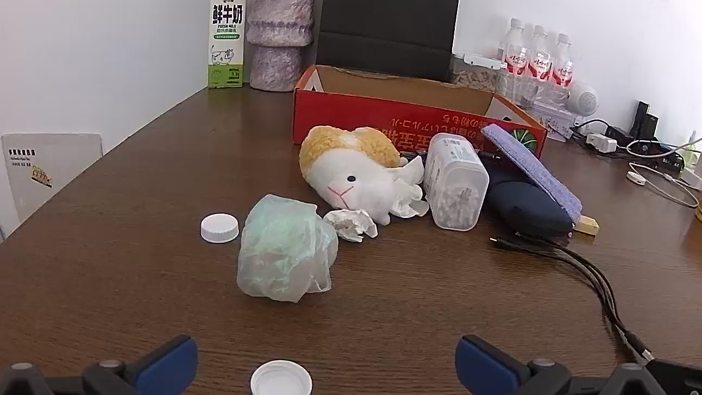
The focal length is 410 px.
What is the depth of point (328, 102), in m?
0.461
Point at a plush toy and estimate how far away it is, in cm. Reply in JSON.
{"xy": [356, 170], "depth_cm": 32.5}
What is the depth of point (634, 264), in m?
0.335
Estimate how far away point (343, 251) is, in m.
0.308
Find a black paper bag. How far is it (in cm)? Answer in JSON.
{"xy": [389, 11], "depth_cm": 66.2}
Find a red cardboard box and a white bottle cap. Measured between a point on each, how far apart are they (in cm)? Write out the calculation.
Red cardboard box: at (356, 113), depth ≈ 46.6 cm
White bottle cap: at (281, 387), depth ≈ 19.1 cm
Gap in the image plane ≈ 23.1 cm
Depth gap = 46.6 − 19.1 = 27.5 cm
Distance = √(gap in the image plane² + depth gap²) = √(23.1² + 27.5²) = 35.9 cm
